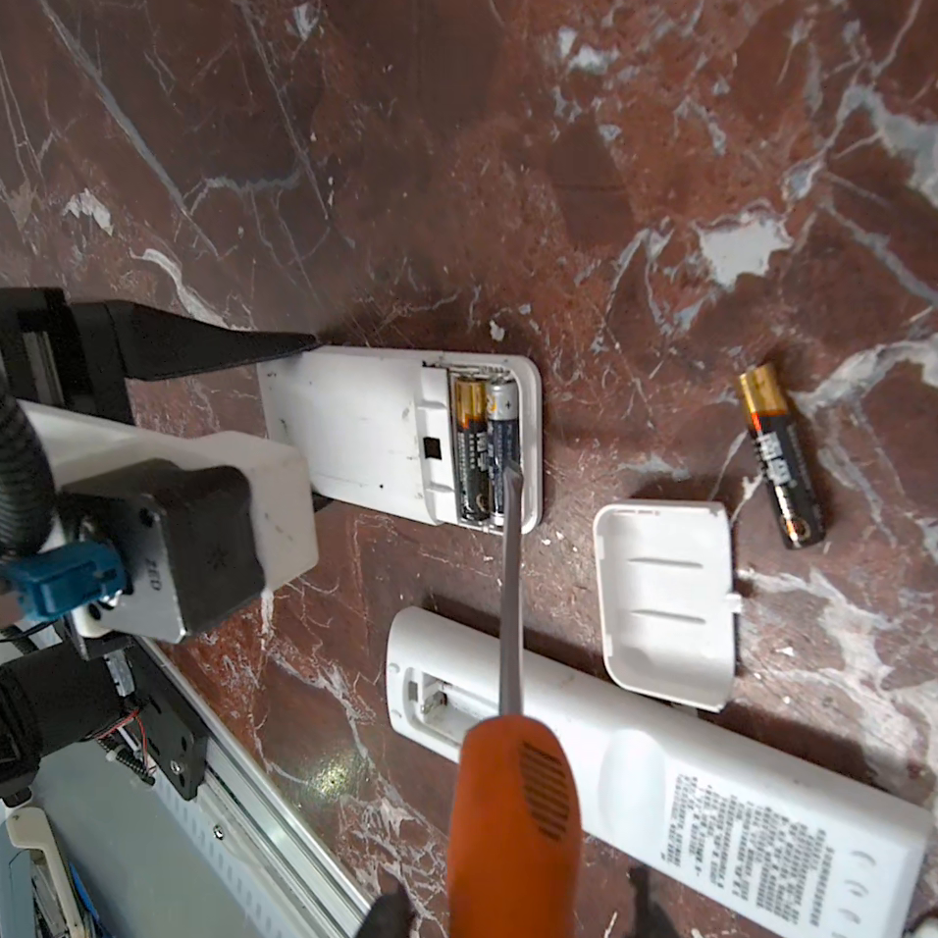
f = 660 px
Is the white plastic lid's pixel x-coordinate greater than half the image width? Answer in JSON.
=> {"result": "yes"}
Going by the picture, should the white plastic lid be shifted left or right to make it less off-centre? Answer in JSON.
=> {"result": "left"}
